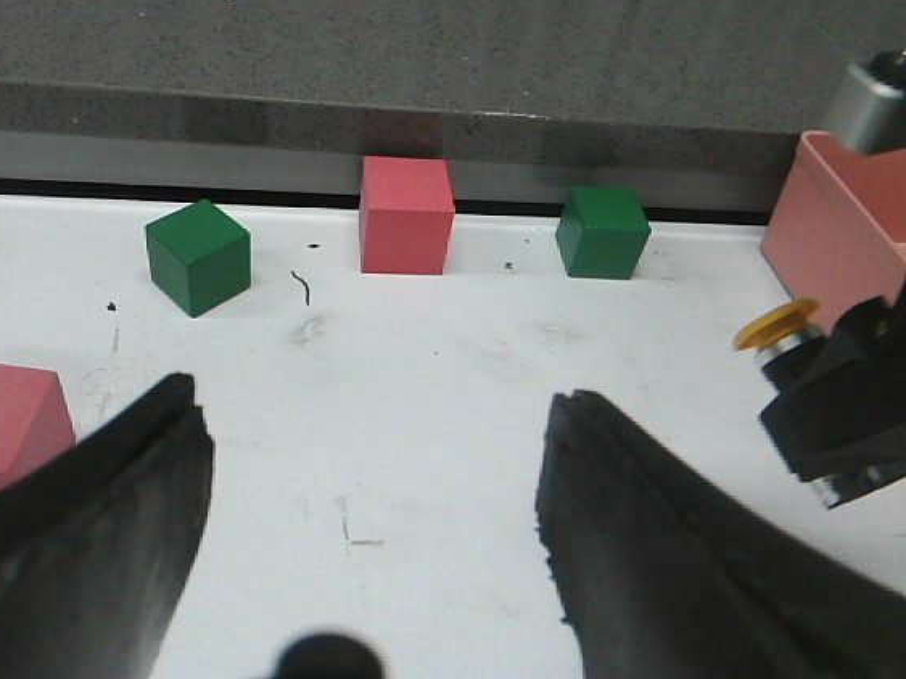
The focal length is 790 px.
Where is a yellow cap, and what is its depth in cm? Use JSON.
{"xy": [789, 317], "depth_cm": 32.4}
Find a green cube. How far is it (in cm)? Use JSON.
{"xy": [200, 248], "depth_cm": 49.4}
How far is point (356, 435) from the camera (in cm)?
46.1
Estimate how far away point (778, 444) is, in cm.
31.7
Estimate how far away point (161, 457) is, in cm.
9.5
